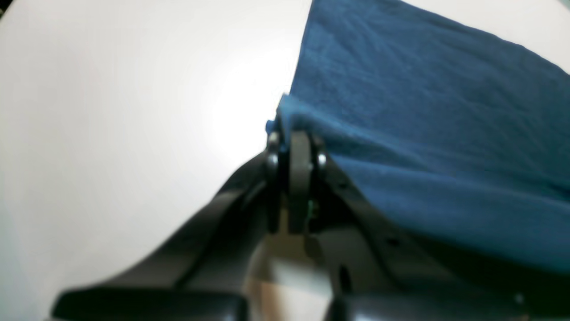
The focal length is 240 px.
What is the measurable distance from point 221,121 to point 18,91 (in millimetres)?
172

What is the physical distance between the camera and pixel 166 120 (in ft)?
0.675

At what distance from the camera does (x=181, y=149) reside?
200mm

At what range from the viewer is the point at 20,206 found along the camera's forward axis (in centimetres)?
17.4

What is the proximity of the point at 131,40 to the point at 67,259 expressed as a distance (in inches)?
7.56

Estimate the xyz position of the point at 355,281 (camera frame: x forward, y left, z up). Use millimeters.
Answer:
(70, -19, -34)

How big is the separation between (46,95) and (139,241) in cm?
15.1

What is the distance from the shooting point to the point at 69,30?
0.221 meters

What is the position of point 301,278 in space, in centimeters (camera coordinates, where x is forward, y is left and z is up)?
(18.0, -0.9, -8.6)

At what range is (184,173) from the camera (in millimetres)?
194

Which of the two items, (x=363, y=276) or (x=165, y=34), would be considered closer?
(x=363, y=276)

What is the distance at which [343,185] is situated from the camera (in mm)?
88

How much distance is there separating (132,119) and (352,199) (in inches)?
7.98

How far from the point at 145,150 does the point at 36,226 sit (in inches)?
3.55

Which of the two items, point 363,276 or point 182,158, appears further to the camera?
point 182,158

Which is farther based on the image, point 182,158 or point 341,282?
point 182,158

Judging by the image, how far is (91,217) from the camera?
177mm

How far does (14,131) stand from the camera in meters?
0.189

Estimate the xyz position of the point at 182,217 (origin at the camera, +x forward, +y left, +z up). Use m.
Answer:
(0.184, 0.082, -0.042)

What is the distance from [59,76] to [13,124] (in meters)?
0.052

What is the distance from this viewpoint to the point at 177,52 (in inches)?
8.91
